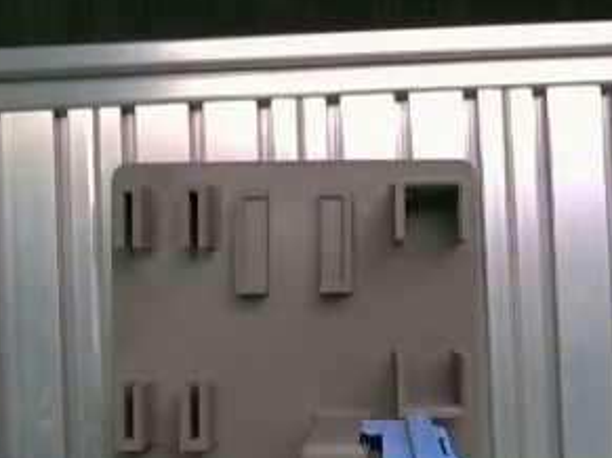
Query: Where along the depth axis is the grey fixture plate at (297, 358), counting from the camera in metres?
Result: 0.465 m.
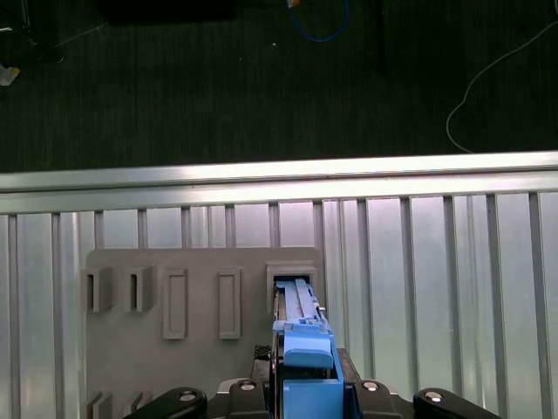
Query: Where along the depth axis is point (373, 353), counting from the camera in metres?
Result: 0.307 m.
